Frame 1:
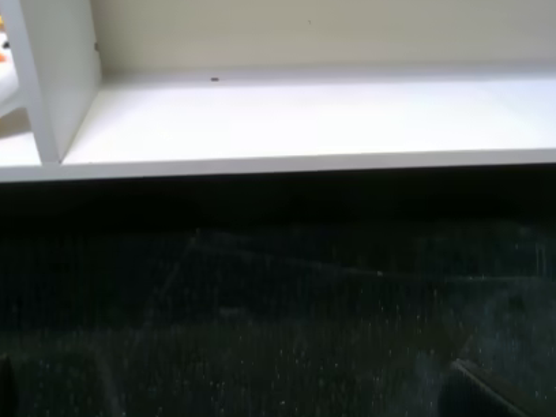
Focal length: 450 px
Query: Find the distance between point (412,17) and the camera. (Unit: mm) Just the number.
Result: 455
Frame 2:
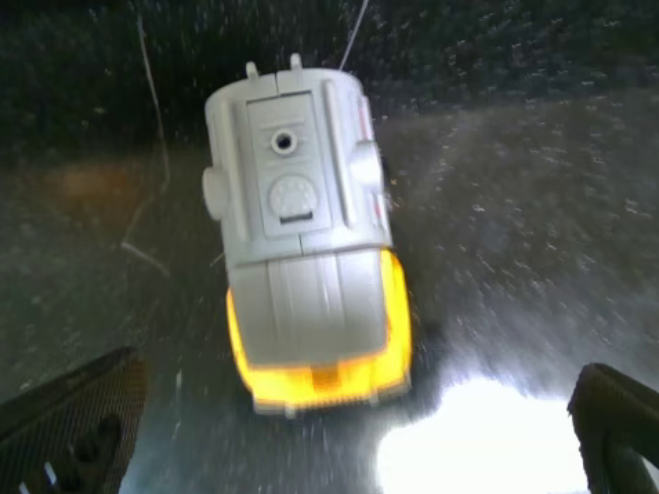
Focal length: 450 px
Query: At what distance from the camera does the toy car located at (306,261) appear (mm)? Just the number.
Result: 115
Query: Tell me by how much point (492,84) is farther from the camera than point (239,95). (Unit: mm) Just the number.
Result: 73
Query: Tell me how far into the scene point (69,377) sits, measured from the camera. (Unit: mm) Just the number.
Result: 82
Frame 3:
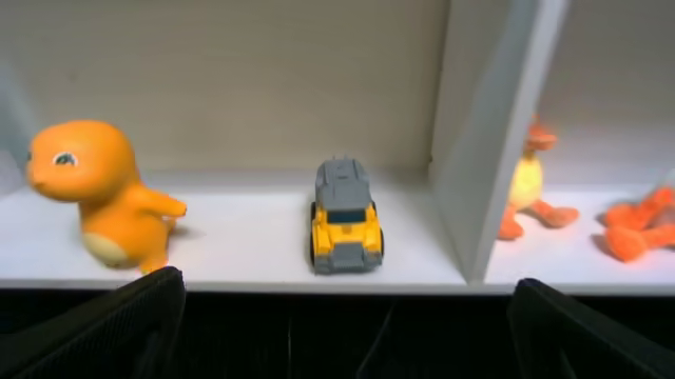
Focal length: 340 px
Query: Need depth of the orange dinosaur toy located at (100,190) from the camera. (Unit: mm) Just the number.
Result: 242
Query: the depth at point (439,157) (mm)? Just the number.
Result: 357
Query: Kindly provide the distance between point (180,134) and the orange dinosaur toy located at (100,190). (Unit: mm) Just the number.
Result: 199
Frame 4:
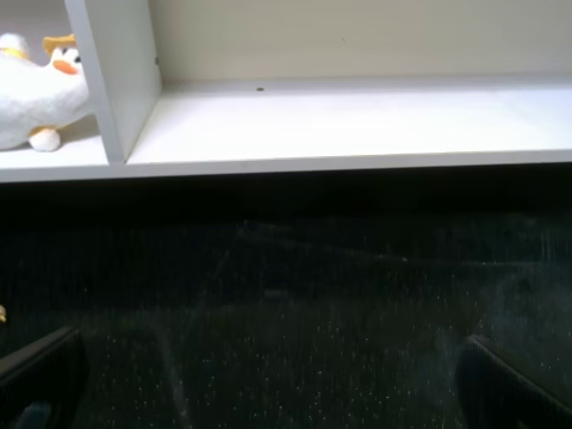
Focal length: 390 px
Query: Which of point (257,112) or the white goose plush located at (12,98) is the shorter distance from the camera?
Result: white goose plush located at (12,98)
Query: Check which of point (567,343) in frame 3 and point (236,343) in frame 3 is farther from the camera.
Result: point (236,343) in frame 3
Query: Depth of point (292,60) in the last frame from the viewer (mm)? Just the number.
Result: 439
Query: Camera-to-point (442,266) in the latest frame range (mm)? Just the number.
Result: 339
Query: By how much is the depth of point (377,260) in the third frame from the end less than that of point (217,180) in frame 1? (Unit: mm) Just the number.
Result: 332
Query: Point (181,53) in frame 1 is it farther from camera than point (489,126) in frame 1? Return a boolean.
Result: true
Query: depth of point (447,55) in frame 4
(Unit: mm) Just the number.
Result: 451
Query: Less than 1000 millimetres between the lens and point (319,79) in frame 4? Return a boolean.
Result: true
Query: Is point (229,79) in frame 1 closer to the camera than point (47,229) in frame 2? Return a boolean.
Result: false
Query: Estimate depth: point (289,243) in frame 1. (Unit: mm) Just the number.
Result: 375
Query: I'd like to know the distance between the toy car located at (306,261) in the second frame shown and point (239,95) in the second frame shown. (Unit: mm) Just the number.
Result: 47
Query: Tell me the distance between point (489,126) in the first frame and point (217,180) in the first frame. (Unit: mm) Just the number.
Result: 241
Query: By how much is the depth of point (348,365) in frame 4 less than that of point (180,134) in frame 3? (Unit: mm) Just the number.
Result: 167
